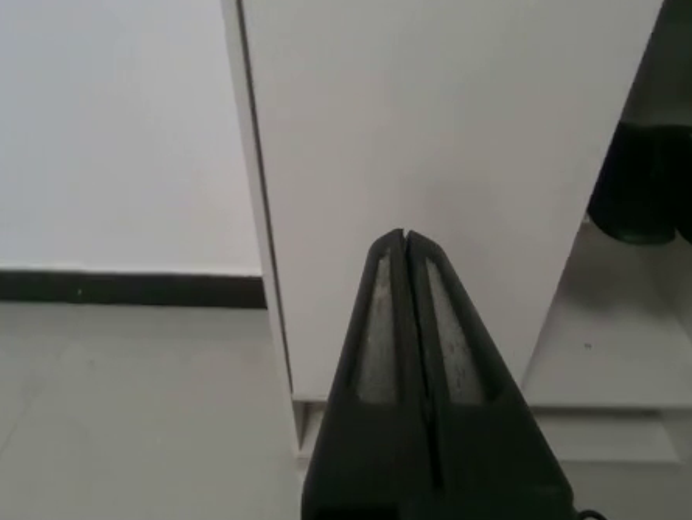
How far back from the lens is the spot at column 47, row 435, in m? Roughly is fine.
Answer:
I'd estimate 0.62 meters.
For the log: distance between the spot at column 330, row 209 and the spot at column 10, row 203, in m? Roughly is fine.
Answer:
About 0.53 meters apart.
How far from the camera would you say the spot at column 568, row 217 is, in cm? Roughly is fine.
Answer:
Approximately 35 centimeters.
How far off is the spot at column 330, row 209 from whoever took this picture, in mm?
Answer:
The spot at column 330, row 209 sits about 347 millimeters away.
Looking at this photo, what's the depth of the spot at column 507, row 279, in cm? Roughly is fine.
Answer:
38 centimeters, roughly.
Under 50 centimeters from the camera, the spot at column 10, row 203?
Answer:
No
